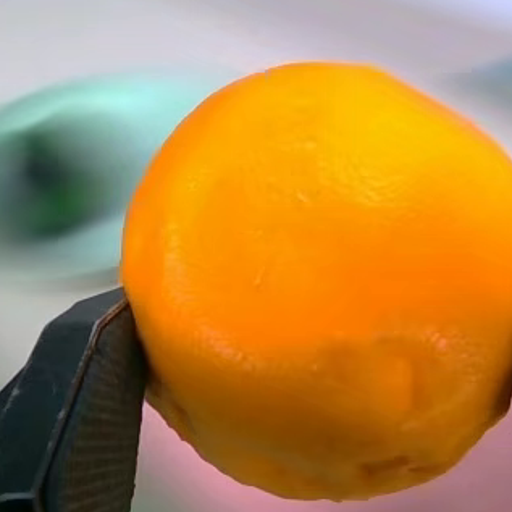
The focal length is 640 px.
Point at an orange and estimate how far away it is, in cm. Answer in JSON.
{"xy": [331, 276], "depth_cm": 7.6}
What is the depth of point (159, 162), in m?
0.090
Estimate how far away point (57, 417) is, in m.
0.064
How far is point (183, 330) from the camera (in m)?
0.078
